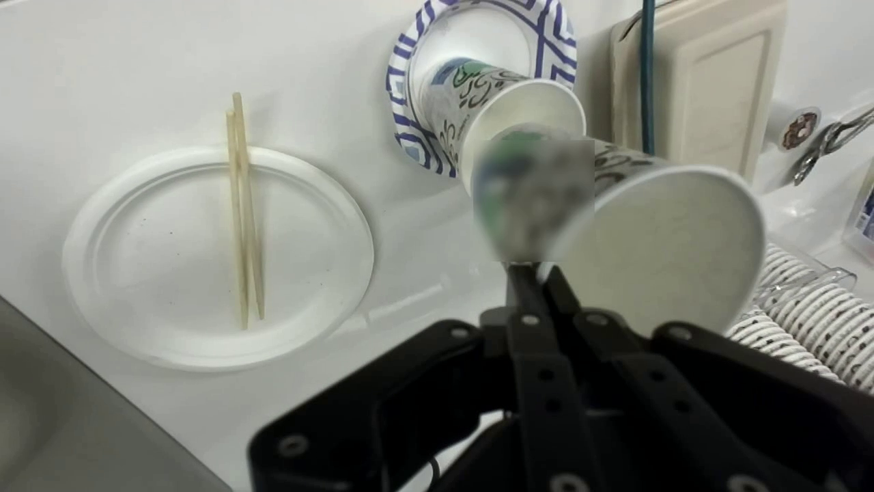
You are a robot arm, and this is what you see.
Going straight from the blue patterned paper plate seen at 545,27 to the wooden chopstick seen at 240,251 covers 11 in.
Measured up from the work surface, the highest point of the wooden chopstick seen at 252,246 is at 1 in.
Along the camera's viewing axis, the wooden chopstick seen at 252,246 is 16 in out.
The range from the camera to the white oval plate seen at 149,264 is 15 in.
